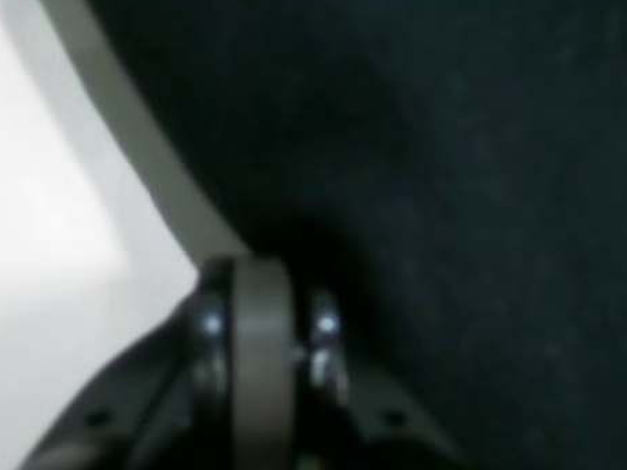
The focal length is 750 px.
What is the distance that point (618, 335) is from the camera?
0.413ft

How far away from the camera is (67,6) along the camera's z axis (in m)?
0.116

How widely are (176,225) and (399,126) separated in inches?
1.47

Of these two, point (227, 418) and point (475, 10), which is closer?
point (227, 418)

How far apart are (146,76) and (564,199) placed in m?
0.071

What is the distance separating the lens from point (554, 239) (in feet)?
0.417

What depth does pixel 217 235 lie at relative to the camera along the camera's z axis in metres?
0.114

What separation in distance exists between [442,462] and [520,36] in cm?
8.1

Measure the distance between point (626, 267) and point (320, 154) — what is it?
0.191ft

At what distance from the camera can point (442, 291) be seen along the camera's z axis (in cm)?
11.2

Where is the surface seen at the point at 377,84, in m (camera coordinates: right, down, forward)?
(0.009, -0.023, 0.119)

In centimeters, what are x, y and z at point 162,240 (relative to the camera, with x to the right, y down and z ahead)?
(-2.3, 0.1, 11.4)

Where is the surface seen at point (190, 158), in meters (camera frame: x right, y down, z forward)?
(-0.019, -0.011, 0.111)

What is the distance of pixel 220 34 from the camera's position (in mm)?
112

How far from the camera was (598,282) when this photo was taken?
12.8 centimetres

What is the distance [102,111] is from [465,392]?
70 mm

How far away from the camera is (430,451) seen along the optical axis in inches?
3.20

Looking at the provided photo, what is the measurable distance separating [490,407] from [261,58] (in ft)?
0.205

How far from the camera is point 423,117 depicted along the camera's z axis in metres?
0.121
